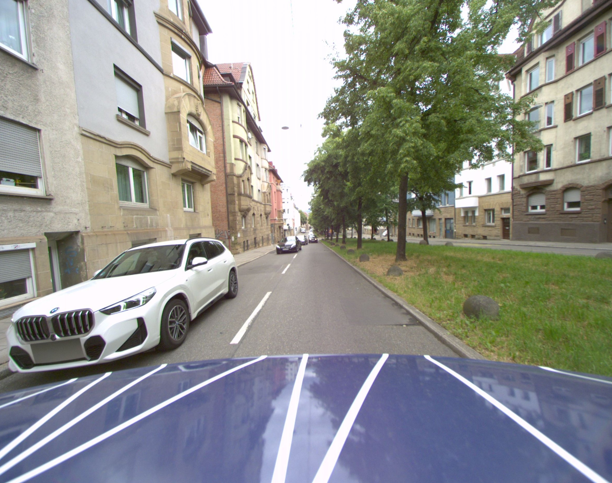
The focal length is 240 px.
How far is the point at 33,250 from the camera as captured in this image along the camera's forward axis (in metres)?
5.56

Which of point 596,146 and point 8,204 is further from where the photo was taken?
point 596,146

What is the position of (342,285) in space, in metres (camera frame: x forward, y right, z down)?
(7.61, 1.16, 1.40)

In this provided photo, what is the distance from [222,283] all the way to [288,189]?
224ft

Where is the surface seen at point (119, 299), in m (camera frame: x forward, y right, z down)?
(3.16, -2.48, 0.76)

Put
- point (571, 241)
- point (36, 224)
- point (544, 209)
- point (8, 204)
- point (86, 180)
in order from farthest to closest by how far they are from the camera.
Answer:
point (544, 209)
point (571, 241)
point (86, 180)
point (36, 224)
point (8, 204)

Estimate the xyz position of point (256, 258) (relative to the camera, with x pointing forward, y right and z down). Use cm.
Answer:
(1817, -382, 129)

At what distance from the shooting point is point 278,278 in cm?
916

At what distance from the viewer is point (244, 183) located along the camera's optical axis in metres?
21.8

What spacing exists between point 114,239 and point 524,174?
2773cm

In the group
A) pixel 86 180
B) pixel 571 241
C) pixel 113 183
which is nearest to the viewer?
pixel 86 180

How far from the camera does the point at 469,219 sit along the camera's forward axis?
2813 centimetres

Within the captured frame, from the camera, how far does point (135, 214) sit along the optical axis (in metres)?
8.96

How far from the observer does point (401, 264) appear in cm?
912

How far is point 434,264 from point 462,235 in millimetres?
24836

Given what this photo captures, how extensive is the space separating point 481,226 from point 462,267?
74.7 ft

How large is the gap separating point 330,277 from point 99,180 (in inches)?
325

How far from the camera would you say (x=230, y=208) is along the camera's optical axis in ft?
67.3

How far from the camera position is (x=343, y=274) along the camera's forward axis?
9412mm

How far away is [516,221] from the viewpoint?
2114cm

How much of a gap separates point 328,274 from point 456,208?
27848 mm

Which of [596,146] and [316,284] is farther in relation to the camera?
[596,146]

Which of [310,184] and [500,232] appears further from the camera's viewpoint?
[500,232]
